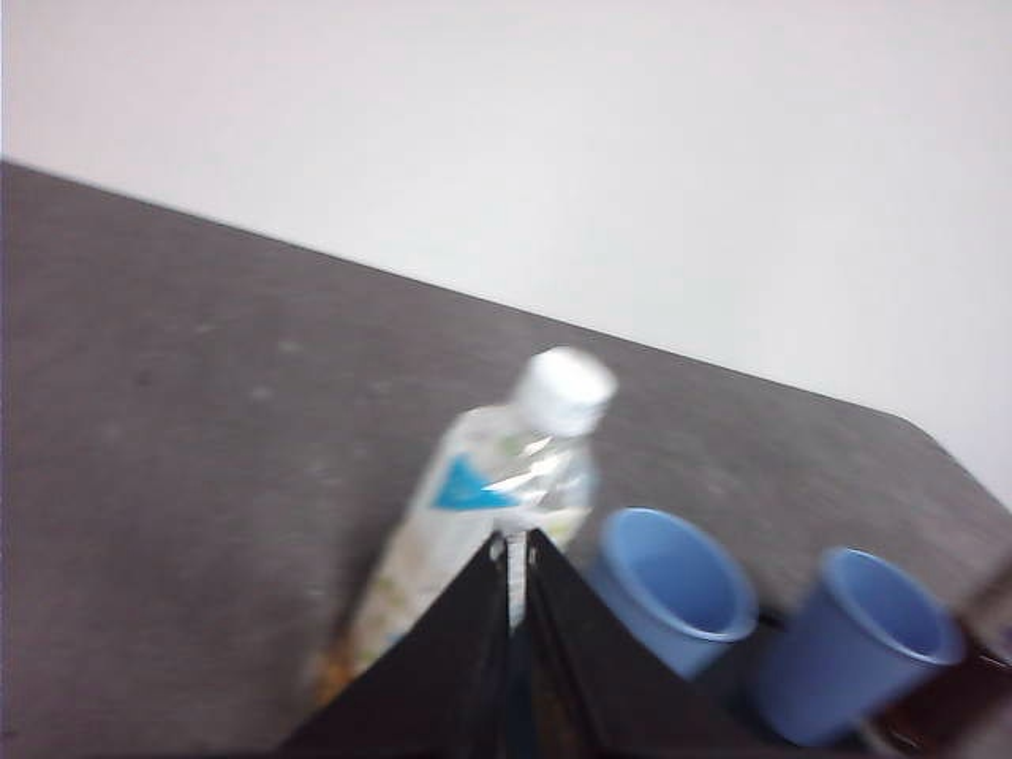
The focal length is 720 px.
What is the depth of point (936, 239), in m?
0.912
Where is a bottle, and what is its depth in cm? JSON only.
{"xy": [511, 470], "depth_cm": 26.1}
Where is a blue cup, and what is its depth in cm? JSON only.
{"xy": [666, 577], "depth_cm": 40.9}
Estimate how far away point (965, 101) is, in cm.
80.6
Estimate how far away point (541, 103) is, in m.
0.708
